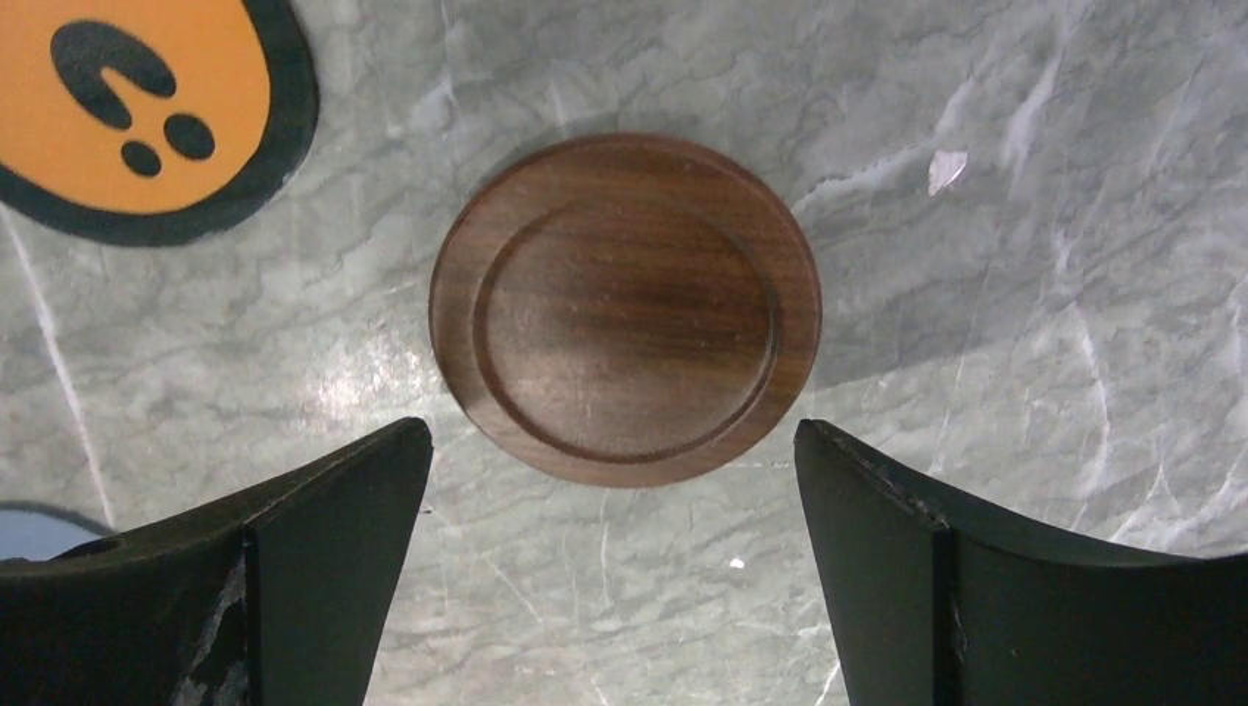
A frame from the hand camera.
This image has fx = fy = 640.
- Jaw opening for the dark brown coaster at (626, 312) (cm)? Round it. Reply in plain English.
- It's about 9 centimetres across.
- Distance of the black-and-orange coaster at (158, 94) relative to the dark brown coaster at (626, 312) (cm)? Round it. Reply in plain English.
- Approximately 10 centimetres.
